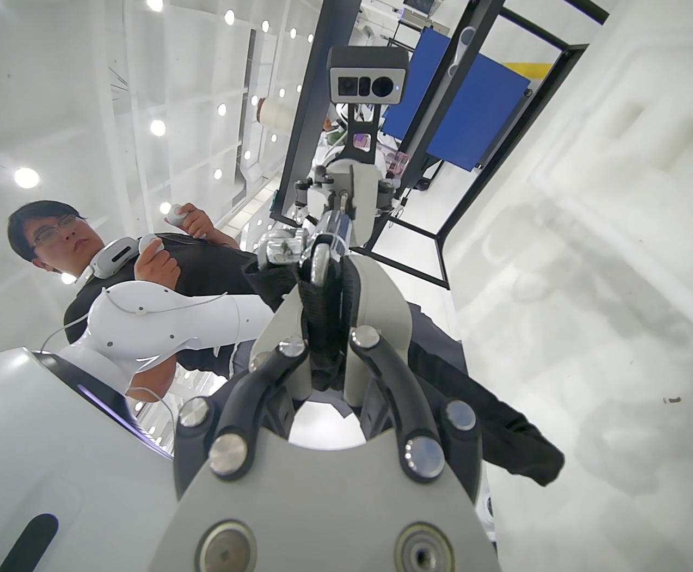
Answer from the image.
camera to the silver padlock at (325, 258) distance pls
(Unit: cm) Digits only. 9.4
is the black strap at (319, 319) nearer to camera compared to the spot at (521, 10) Yes
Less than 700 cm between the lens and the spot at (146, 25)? Yes
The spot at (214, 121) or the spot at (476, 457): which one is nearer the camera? spot at (476, 457)
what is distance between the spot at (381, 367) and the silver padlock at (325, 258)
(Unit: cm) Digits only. 4.2
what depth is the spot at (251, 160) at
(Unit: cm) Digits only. 498.4
